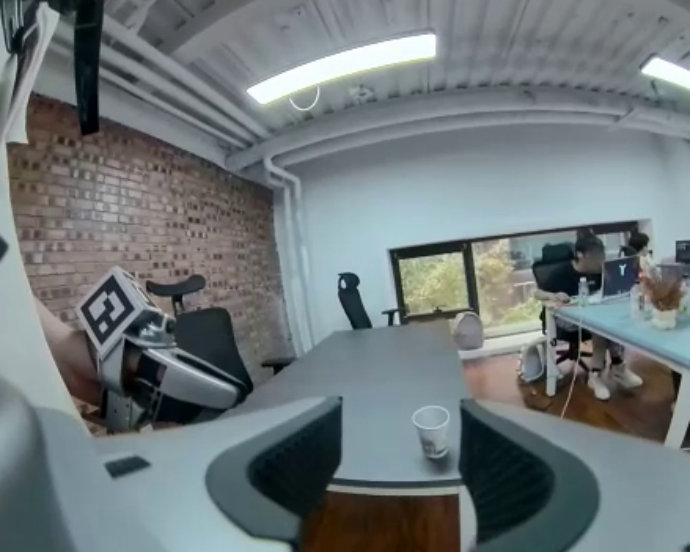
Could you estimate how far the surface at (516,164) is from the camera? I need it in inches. 80.1 in
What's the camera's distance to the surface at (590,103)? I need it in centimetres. 115.6 cm
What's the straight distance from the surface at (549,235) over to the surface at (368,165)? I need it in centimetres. 226.5 cm
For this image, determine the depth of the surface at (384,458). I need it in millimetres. 425 mm
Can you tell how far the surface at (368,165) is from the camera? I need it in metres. 2.543 m
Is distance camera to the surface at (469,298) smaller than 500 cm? yes
